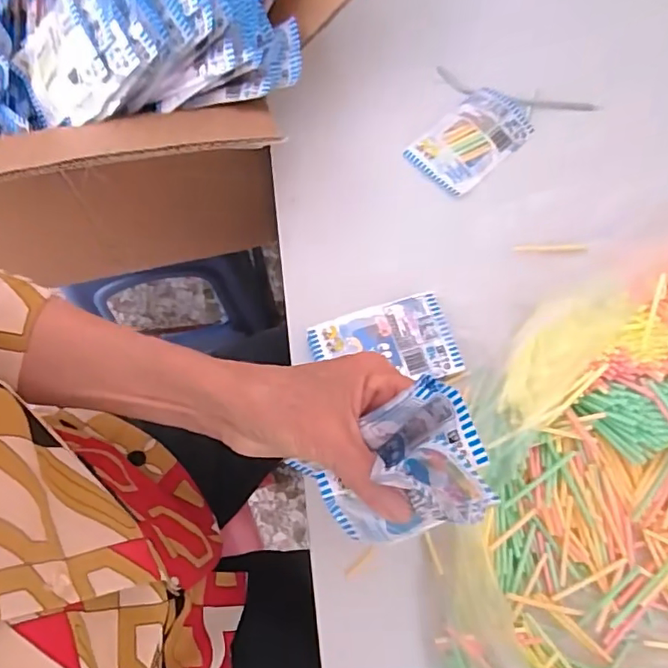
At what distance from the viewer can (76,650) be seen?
0.236 metres

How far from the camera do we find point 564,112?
20.88 inches

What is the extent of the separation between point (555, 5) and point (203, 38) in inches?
46.85

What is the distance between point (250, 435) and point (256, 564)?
0.349m

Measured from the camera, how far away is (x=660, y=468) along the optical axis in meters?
0.393

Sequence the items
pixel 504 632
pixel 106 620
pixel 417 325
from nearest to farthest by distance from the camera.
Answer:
pixel 106 620
pixel 504 632
pixel 417 325

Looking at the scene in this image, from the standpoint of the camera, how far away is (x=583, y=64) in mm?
1404

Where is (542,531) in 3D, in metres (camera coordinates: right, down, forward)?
(0.146, 0.140, 0.387)

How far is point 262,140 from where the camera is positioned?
1.371ft

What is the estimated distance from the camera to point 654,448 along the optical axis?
1.265ft

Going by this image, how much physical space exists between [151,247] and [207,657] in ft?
1.466

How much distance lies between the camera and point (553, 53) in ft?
4.620

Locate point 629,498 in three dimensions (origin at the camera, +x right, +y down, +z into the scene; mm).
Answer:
(206, 116, 391)

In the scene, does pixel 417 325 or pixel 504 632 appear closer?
pixel 504 632

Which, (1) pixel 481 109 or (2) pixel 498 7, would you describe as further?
(2) pixel 498 7

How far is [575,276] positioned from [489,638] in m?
0.272

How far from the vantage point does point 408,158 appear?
1.687 ft

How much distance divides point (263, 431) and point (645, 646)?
0.312 m

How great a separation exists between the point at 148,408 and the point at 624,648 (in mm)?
355

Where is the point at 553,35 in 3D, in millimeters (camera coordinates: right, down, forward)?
(515, -700, 1405)

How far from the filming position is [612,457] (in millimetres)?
396

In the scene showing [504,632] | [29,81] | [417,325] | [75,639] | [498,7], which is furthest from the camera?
[498,7]

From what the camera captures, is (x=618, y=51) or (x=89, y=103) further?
(x=618, y=51)
